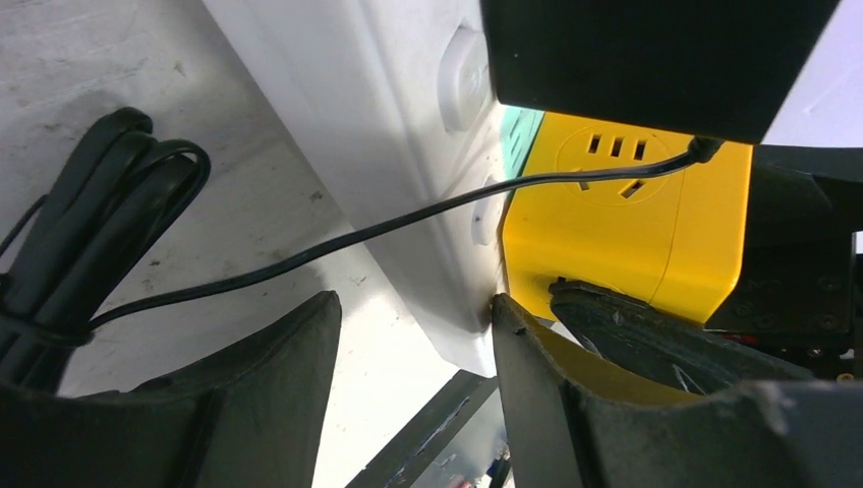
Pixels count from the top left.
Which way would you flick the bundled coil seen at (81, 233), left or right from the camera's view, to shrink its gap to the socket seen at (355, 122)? Right
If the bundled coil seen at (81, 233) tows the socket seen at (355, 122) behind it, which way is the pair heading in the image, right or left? Left
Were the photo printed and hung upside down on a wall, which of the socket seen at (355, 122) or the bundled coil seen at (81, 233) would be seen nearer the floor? The socket
